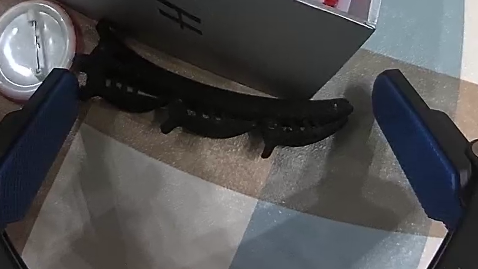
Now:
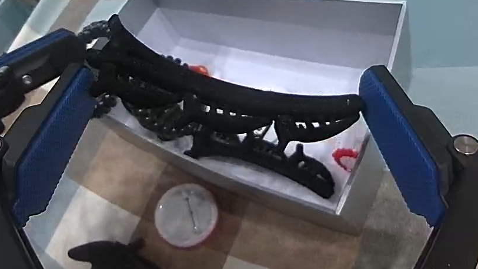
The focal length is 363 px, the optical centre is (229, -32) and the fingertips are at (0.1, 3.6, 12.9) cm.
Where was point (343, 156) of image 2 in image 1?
out of view
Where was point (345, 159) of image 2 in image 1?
out of view
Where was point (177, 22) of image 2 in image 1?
out of view
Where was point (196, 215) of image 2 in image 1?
[43, 49]
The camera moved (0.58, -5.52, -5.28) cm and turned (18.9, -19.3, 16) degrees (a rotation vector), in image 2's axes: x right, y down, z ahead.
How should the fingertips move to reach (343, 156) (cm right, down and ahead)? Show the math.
Match in image 1: out of view, so can't triangulate
Depth by eye ≈ 15.4 cm
Right of the camera ≈ 5.5 cm
Down from the camera ≈ 9.2 cm
Offset = (right, down, depth) - fingertips = (5.5, 9.2, 15.4) - (0.1, 3.6, 12.9) = (5.4, 5.6, 2.5) cm
Is that point where the fingertips would close? no
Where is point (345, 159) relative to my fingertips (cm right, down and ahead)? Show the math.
Match in image 1: out of view, so can't triangulate
Depth by eye ≈ 15.4 cm
Right of the camera ≈ 5.7 cm
Down from the camera ≈ 9.4 cm
Offset = (right, down, depth) - fingertips = (5.7, 9.4, 15.4) - (0.1, 3.6, 12.9) = (5.6, 5.8, 2.5) cm
Is that point where the fingertips would close? no
